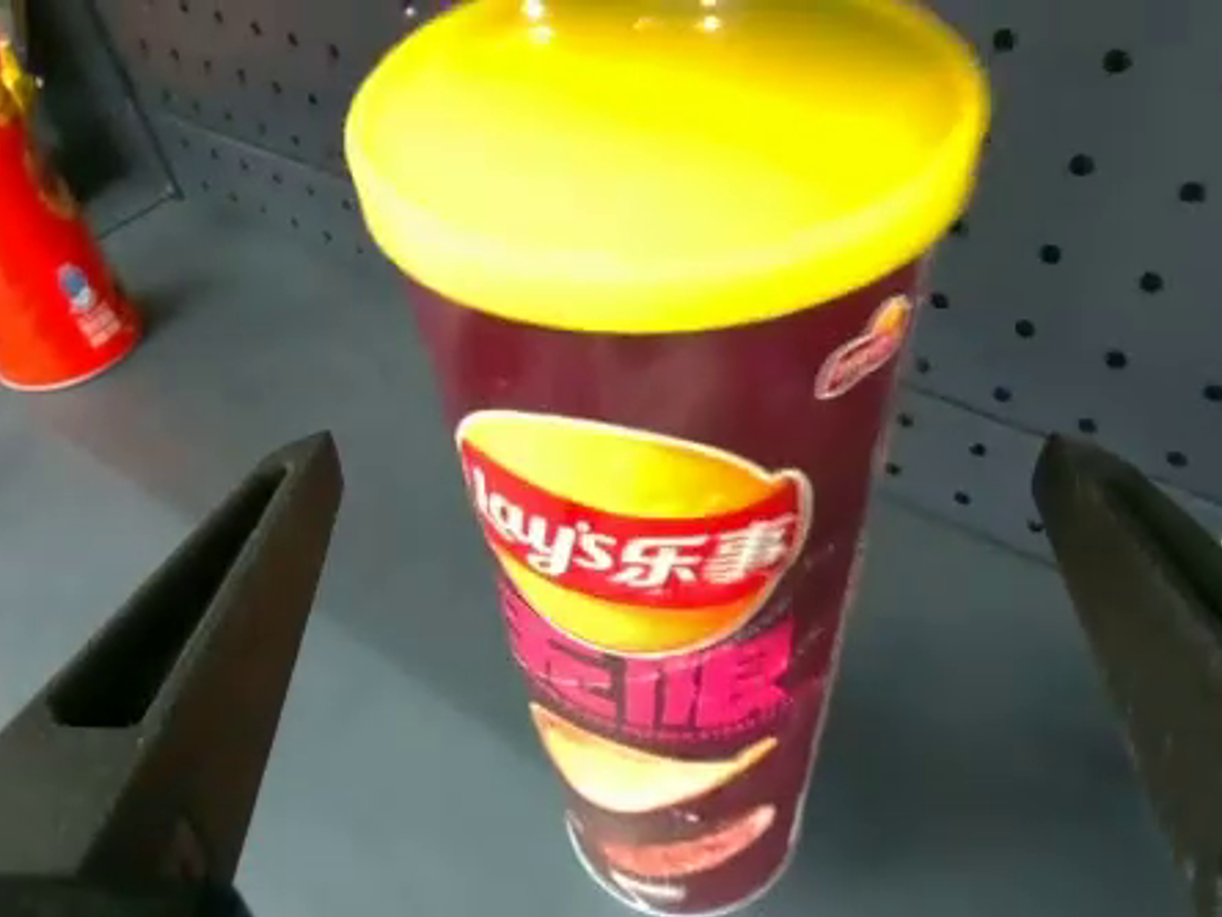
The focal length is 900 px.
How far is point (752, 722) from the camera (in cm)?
14.4
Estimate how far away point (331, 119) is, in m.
0.381
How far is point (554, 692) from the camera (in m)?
0.149
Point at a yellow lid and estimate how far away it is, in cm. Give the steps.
Position in the image: (650, 166)
Edge pixels: (350, 166), (972, 166)
Size in pixels = 972 - 350 = 622 px
Real size ≈ 5.7 cm
Depth = focal length · real size / size in pixels = 900 · 5.7 / 622 = 8.2 cm
